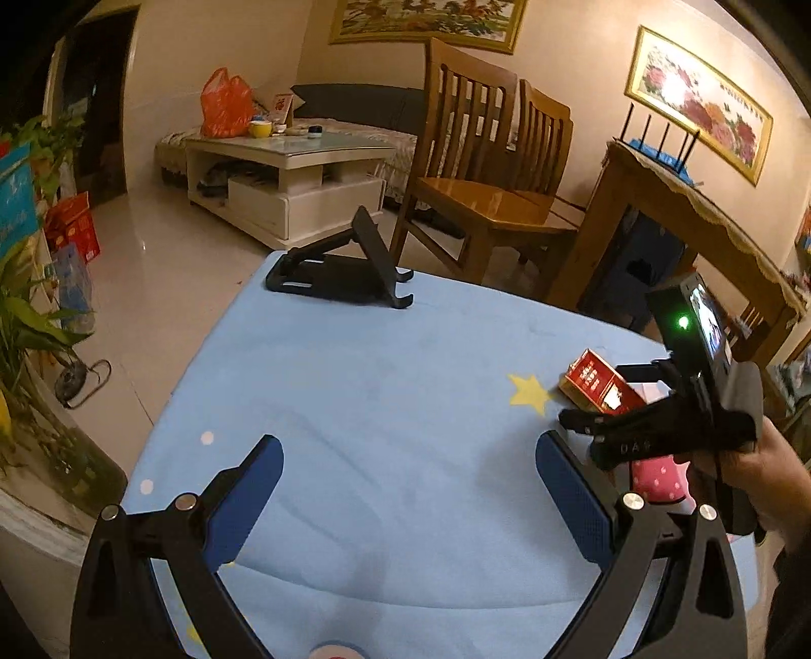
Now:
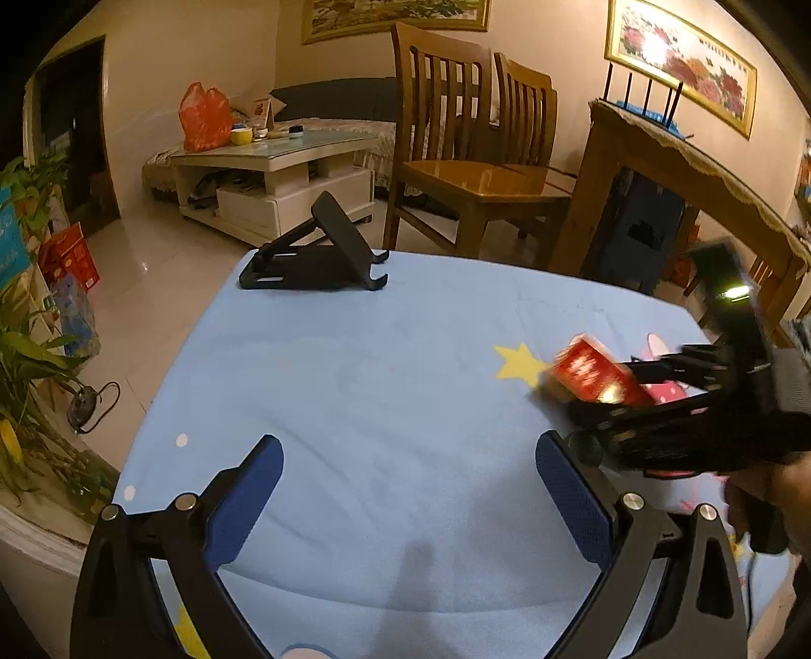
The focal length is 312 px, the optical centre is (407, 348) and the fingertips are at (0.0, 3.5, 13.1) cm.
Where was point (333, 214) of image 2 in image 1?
[369, 230]
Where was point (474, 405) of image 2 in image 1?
[490, 425]
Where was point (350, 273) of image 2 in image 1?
[378, 289]
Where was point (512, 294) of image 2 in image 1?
[525, 326]
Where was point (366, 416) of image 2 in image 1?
[390, 426]
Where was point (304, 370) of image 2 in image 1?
[333, 378]
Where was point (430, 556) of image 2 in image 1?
[446, 556]
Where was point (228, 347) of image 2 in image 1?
[256, 348]
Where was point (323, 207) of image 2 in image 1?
[361, 222]
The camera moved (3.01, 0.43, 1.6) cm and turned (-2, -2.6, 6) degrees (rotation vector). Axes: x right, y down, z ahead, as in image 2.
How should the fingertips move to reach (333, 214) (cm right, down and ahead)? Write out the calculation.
In image 1: (369, 230)
Lens distortion: too large to triangulate
Depth ~ 25.5 cm
Right of the camera ~ -6.7 cm
Down from the camera ~ -12.0 cm
Offset = (right, down, depth) - fingertips = (-6.7, -12.0, 25.5) - (0.0, 3.5, 13.1) = (-6.7, -15.5, 12.4) cm
Between the fingers? no
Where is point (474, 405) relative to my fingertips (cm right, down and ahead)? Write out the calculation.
In image 1: (490, 425)
Lens distortion: small
Corrected for the turn = (490, 425) rotated by (2, 2.6, -6) degrees = (512, 405)
Disparity in x = 512 - 474 = 38 px
Pixels from centre = 512 - 407 = 105 px
Depth = (focal length * move right - pixels from centre * move ahead) / disparity = (312 * 3.01 - 105 * 1.6) / 38 = (939.12 - 168) / 38 = 771.12 / 38 = 20.3 cm
Right of the camera ~ 4.5 cm
Down from the camera ~ 3.8 cm
Offset = (right, down, depth) - fingertips = (4.5, 3.8, 20.3) - (0.0, 3.5, 13.1) = (4.5, 0.3, 7.2) cm
Between the fingers? no
